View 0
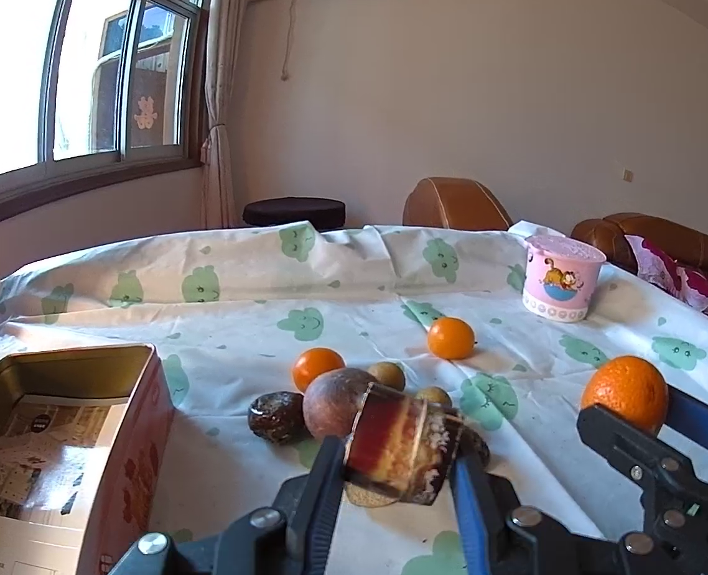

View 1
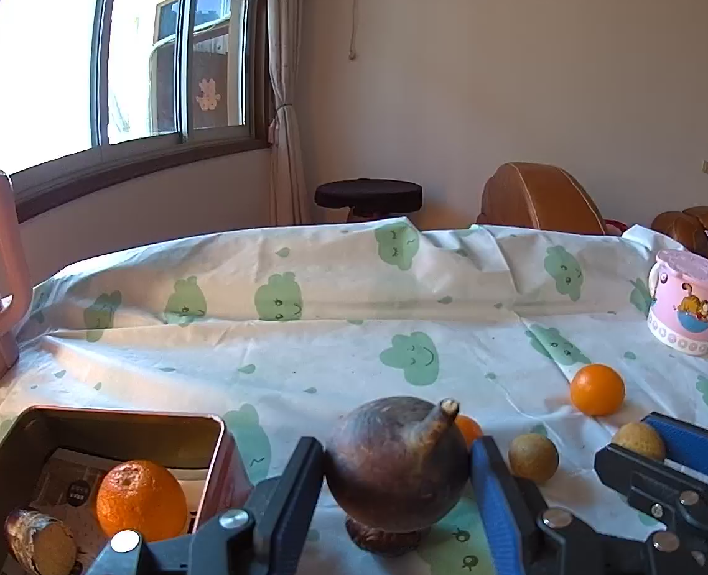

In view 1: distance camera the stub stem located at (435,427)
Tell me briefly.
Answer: I'd say 10.2 cm.
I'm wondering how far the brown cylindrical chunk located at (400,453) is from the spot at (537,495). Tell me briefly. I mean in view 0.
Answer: Close to 12.6 cm.
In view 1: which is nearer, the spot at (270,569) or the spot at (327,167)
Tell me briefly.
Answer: The spot at (270,569), I think.
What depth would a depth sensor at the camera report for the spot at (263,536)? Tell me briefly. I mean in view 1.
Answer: It's about 6.7 cm away.
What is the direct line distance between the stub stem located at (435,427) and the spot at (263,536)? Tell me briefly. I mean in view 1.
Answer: About 5.7 cm, straight-line.
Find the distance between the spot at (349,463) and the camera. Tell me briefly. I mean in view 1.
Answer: It's about 10.2 cm away.
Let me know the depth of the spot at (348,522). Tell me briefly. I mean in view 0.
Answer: 15.6 cm, roughly.
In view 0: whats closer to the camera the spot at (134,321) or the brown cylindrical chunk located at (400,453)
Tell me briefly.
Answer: The brown cylindrical chunk located at (400,453), by the look of it.
